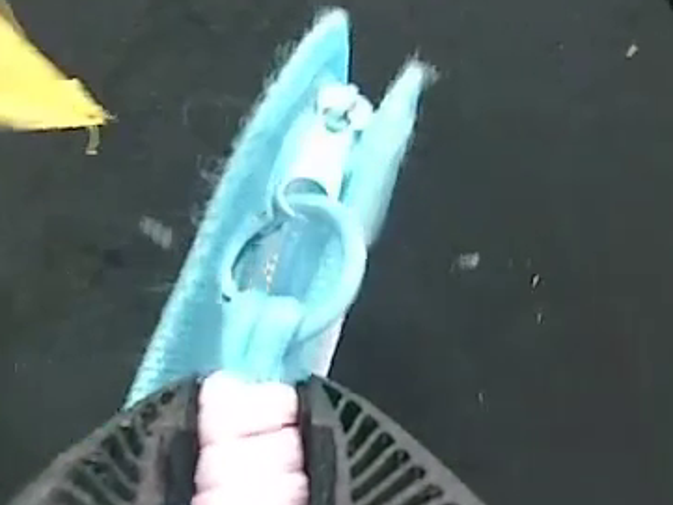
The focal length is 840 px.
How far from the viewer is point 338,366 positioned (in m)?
0.347

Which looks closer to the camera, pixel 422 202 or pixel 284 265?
pixel 284 265

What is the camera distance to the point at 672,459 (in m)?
0.377

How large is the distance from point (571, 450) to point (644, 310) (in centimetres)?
8.1

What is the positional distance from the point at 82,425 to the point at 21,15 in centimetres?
18.0

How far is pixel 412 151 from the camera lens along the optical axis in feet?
1.305

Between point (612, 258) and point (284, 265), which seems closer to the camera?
point (284, 265)

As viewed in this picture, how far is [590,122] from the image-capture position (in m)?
0.435

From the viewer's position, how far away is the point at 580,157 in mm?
425

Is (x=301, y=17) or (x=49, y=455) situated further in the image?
(x=301, y=17)

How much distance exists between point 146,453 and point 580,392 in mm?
297

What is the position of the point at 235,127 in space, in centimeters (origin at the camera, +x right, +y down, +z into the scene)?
(-4.5, -5.5, 37.3)

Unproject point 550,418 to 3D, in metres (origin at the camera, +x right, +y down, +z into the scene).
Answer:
(0.092, 0.071, 0.367)

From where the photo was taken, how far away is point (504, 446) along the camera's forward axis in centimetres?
35.6

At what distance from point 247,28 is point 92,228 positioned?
0.125 m

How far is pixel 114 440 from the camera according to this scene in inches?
4.48

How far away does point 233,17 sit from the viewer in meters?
0.396
